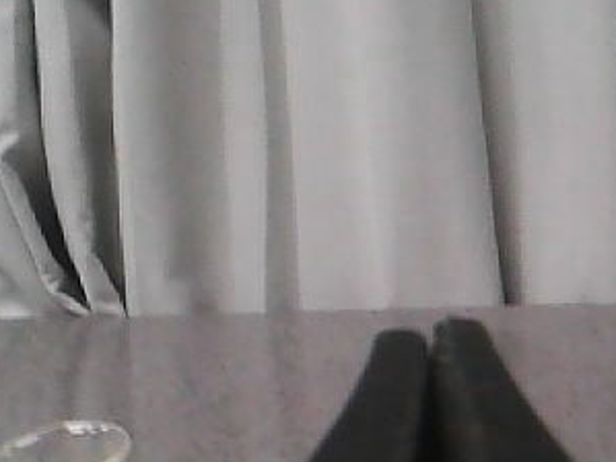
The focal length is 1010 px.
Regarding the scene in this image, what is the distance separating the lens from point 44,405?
661mm

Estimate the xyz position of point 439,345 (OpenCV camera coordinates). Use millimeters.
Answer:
(14, 12, 108)

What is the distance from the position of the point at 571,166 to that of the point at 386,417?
2.281 ft

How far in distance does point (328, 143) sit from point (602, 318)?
252 mm

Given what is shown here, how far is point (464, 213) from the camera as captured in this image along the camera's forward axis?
2.537 feet

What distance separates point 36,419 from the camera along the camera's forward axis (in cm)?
63.9

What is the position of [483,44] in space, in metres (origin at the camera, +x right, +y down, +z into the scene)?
(0.135, -0.144, 0.766)

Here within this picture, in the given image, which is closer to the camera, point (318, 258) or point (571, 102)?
point (571, 102)

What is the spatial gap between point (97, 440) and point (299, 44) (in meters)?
0.46

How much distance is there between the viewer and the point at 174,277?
81.9cm

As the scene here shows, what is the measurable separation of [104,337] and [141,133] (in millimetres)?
152

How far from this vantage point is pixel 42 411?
0.65 metres

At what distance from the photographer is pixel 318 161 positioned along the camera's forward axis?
2.665 feet

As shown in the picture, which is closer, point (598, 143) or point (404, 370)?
point (404, 370)

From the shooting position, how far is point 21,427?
627 mm

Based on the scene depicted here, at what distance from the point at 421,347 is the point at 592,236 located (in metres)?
0.69

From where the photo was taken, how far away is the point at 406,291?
793 millimetres

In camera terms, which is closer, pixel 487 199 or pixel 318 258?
pixel 487 199

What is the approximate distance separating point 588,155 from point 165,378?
34.3 centimetres

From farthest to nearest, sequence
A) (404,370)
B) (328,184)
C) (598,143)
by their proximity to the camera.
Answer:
(328,184), (598,143), (404,370)

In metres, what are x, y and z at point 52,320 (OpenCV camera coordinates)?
(-0.194, 0.067, 0.825)

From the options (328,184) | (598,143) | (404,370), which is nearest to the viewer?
(404,370)

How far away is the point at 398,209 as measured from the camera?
2.554ft
